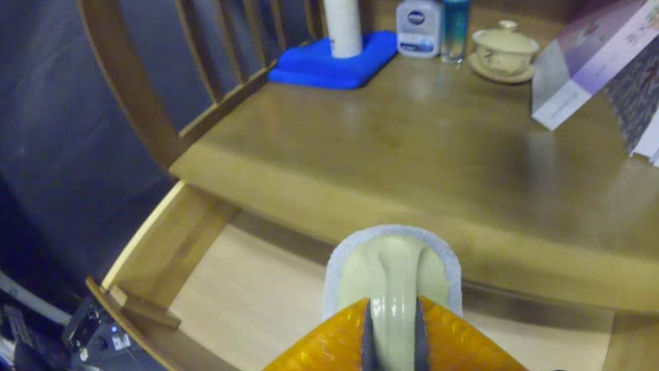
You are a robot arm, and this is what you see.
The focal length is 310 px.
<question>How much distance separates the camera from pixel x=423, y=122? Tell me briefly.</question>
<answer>Estimated at 11.4 inches.</answer>
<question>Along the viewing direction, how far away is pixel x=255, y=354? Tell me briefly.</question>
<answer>Pixel x=255, y=354 sits about 11.3 inches away.</answer>
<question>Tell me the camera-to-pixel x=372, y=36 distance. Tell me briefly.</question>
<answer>Its depth is about 16.5 inches.</answer>
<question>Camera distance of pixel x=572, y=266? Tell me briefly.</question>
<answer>The depth is 6.2 inches.</answer>
